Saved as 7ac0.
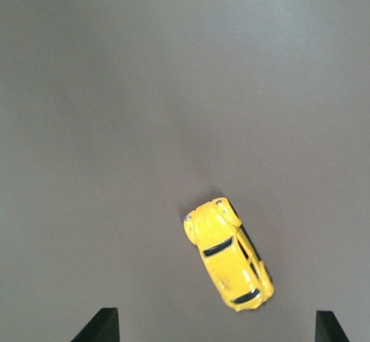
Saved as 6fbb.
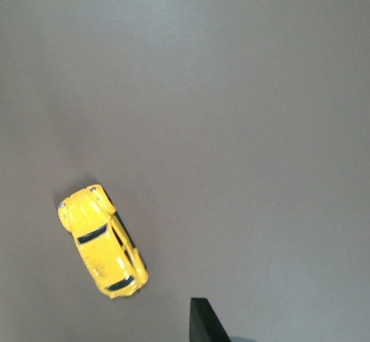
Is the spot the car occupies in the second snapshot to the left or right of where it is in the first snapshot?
left
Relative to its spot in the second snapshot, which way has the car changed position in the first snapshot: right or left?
right
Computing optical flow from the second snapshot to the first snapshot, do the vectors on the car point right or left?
right
